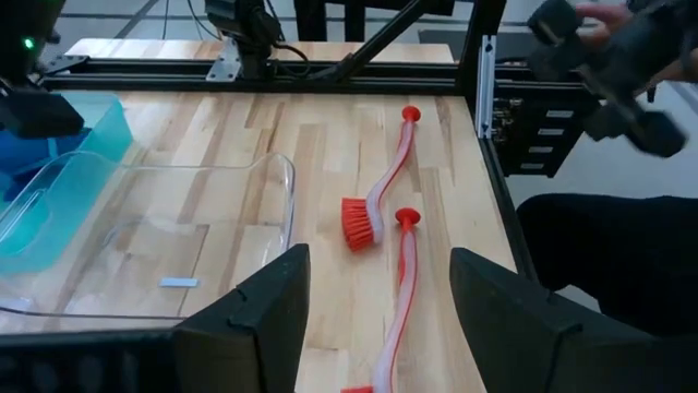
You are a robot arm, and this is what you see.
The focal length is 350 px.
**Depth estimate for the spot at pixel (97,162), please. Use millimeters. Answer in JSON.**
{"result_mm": 468}

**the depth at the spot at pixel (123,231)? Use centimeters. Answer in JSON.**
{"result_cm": 43.0}

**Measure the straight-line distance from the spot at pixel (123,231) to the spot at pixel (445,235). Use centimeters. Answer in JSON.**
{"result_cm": 39.4}

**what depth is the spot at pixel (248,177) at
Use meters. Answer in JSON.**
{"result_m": 0.489}

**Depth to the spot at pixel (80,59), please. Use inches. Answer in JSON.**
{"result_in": 25.4}

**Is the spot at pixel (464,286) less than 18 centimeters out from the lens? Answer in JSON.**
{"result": true}

